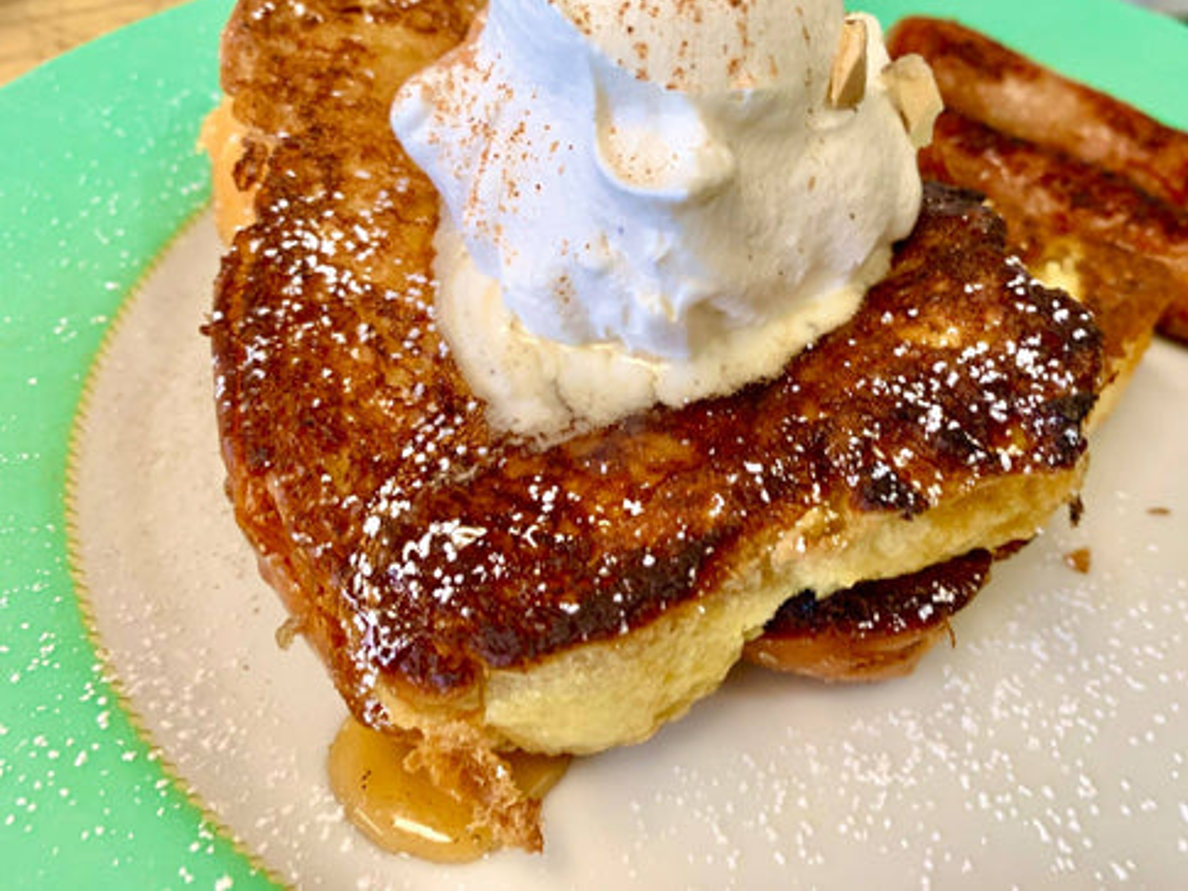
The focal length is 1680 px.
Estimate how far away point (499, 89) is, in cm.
21.4
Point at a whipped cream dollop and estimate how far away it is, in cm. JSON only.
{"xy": [654, 163], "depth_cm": 20.1}
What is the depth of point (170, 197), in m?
0.28
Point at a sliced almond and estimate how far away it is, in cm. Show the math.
Position in the image: (914, 96)
Edges: (904, 57), (926, 143)
Apparent size = sqrt((926 - 904)^2 + (143 - 57)^2) = 89 px
Physical size: about 1.2 cm
Depth = focal length * physical size / apparent size = 1680 * 1.2 / 89 = 22.7 cm
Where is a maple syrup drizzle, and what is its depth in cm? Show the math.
Position in the image: (418, 798)
Edges: (330, 779), (546, 794)
Apparent size = sqrt((546 - 330)^2 + (794 - 779)^2) = 217 px
Physical size: about 2.6 cm
Depth = focal length * physical size / apparent size = 1680 * 2.6 / 217 = 20.1 cm
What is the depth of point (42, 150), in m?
0.28
